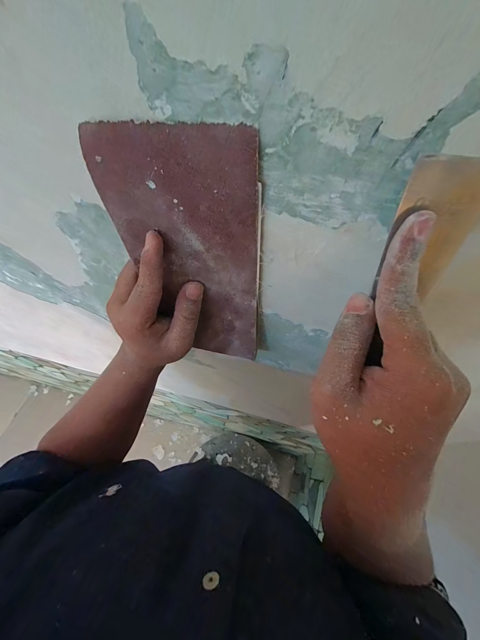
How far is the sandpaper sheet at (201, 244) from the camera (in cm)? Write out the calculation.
Edge pixels: (198, 124), (200, 349)
Real span ≈ 19.4 cm
Apparent span = √((200 - 198)² + (349 - 124)²) = 225 px
Focal length ≈ 260 px
Depth = focal length · real span / apparent span = 260 · 19.4 / 225 = 22.4 cm
